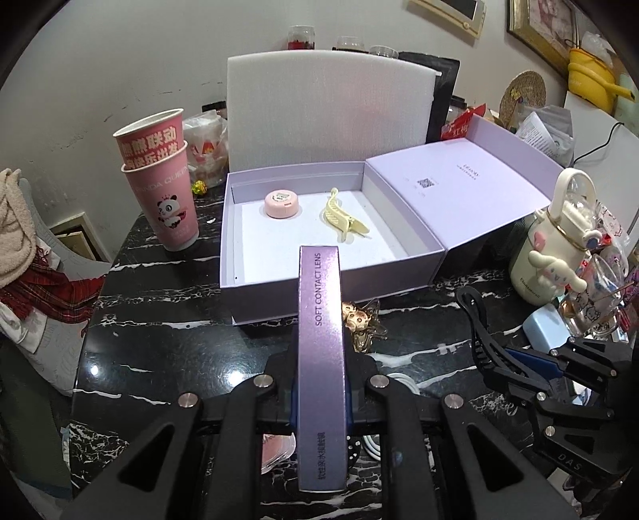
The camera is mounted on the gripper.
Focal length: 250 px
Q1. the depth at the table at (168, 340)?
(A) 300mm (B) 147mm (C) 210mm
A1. (C) 210mm

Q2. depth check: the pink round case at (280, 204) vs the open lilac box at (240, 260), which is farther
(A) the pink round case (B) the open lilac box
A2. (A) the pink round case

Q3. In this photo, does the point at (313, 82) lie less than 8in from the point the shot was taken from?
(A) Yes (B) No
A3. (B) No

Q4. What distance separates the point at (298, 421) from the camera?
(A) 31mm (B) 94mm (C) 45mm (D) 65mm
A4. (D) 65mm

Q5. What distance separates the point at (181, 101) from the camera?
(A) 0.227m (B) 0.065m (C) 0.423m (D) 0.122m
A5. (C) 0.423m

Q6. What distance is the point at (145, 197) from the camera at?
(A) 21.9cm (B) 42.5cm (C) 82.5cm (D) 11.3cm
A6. (A) 21.9cm

